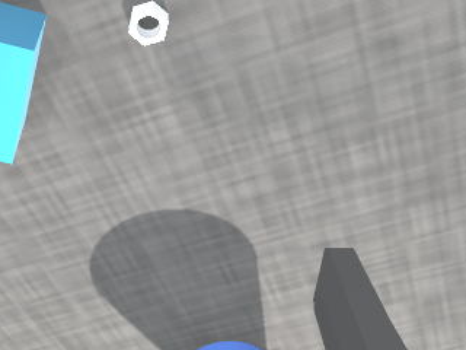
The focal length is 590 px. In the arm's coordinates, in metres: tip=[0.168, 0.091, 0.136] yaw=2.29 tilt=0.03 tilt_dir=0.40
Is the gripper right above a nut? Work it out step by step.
Nut: pixel (150, 34)
Where the gripper would land: (147, 15)
Error right in the picture ≈ 0.001 m
Error up in the picture ≈ -0.009 m
Picture right, in the arm's axes = (cos(yaw), sin(yaw)) = (cos(2.29), sin(2.29)) = (-0.659, 0.752)
Picture up, in the arm's axes = (-sin(yaw), cos(yaw)) = (-0.752, -0.659)
Move = error right · picture right + error up · picture up = 0.001 · (-0.659, 0.752) + (-0.009) · (-0.752, -0.659) = (0.006, 0.007) m
Goal = tip + move = (0.168, 0.091) + (0.006, 0.007) = (0.174, 0.098) m
Distance to move = √(0.006² + 0.007²) = 0.009 m
Lined up (within 0.02 m)? 0.009 < 0.02, so yes
